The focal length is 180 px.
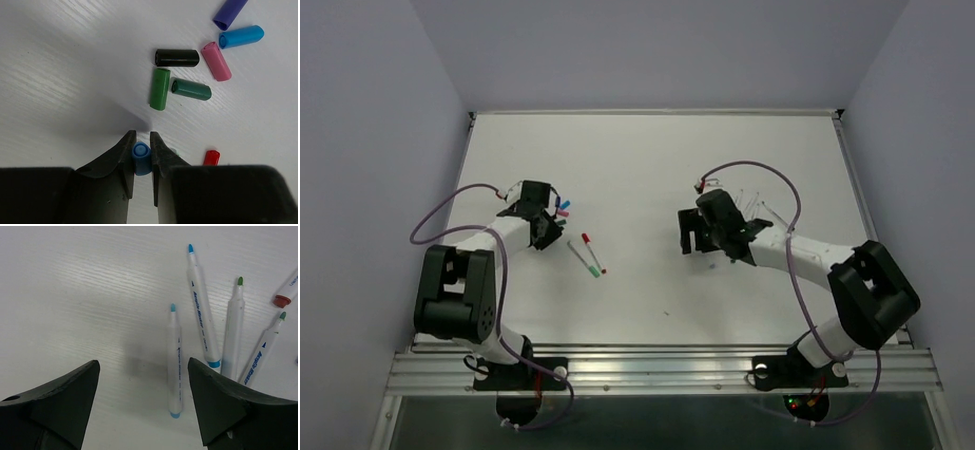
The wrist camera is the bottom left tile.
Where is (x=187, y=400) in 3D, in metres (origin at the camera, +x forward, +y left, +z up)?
(0.186, -0.038, -0.062)

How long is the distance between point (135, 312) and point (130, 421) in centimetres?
11.6

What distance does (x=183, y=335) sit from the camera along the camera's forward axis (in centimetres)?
17.6

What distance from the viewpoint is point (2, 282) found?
7.41 inches

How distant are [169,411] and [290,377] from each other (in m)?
0.12

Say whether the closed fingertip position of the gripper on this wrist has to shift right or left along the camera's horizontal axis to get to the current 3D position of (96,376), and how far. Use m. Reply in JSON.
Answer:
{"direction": "left", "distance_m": 0.036}

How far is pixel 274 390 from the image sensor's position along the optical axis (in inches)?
6.84

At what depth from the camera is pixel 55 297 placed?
184 millimetres

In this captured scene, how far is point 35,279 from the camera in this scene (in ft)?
0.60

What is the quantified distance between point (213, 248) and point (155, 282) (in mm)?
58

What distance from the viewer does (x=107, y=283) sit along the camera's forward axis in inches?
6.92

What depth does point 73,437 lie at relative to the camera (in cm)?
9.8

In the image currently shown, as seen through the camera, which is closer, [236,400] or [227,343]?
[236,400]

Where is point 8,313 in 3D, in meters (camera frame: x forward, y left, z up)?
(0.193, 0.150, 0.027)

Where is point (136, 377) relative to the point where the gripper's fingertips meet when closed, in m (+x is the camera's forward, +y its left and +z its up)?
(0.039, 0.009, -0.020)

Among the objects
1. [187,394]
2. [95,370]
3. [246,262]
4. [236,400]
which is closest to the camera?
[236,400]

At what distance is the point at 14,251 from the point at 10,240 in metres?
0.01

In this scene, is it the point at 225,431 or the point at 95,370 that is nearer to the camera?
the point at 225,431

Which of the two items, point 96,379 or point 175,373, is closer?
point 96,379

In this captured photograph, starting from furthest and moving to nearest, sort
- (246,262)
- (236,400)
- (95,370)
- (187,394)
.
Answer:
(187,394)
(246,262)
(95,370)
(236,400)

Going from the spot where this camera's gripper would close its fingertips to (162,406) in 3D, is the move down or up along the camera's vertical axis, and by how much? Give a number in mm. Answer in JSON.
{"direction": "down", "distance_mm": 51}

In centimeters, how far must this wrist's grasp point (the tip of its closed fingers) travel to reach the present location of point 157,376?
4.3

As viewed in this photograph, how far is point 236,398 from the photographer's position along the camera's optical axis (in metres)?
0.07

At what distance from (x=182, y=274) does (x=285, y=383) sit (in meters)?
0.14

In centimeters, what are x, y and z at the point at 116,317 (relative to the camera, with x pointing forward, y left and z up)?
(18.1, 3.3, 2.1)

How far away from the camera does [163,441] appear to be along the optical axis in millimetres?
198

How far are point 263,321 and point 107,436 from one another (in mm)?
200
